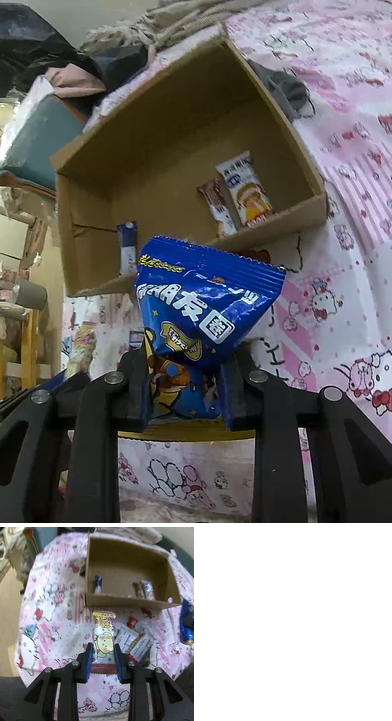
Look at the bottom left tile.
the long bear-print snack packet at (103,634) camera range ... 12.1 centimetres
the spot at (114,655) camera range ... 10.7 centimetres
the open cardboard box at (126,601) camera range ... 19.4 centimetres
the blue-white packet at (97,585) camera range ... 24.2 centimetres
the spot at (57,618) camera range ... 22.3 centimetres
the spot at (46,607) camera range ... 23.1 centimetres
